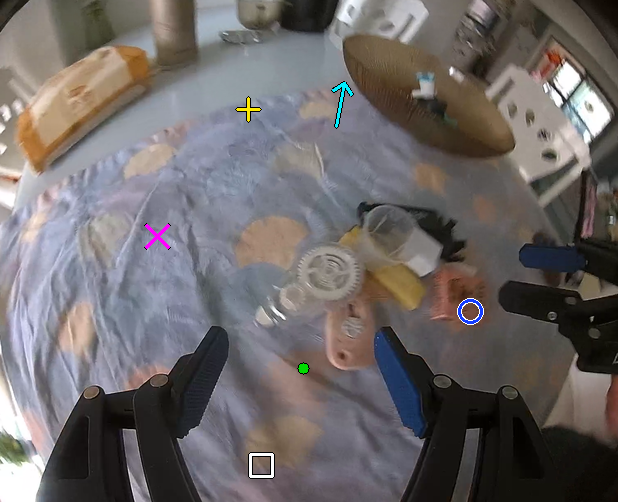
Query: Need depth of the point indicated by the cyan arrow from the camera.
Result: That's 30.5 centimetres.
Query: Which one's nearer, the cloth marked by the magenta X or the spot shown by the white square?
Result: The spot shown by the white square, it seems.
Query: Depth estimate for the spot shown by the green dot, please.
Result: It's 15.2 centimetres away.
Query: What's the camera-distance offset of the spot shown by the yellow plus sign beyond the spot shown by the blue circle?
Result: Roughly 6.9 centimetres.
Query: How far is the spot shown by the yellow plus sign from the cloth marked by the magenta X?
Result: Around 17.1 centimetres.
